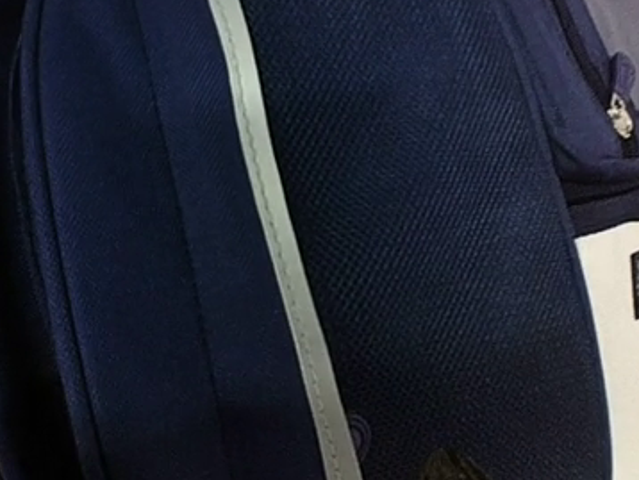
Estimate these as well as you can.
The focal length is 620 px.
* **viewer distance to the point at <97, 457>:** 108 millimeters.
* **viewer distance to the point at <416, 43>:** 170 millimeters.
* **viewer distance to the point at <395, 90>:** 162 millimeters.
